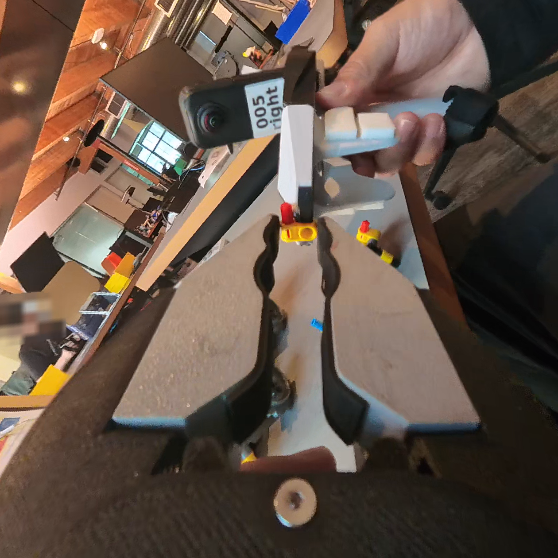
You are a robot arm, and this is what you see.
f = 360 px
Operator: Compare the depth of the spot at (493, 466) and the spot at (201, 217). Which is farther?
Robot: spot at (201, 217)
Operator: Guess how far the spot at (465, 420) is from the lens. I need it in meters.
Robot: 0.064
Operator: In terms of distance to the camera, which is greater: the spot at (60, 18) or the spot at (230, 88)?
Robot: spot at (60, 18)
Operator: Which is further into the scene, the spot at (509, 48) or the spot at (456, 166)?
Robot: spot at (456, 166)
Operator: Estimate how far the spot at (201, 217) lies from the spot at (465, 420) in the physical scene. I need it in meters.
Robot: 0.744
Operator: how far away is the spot at (456, 166) from the spot at (230, 88)
I need it in meters.
Robot: 1.346
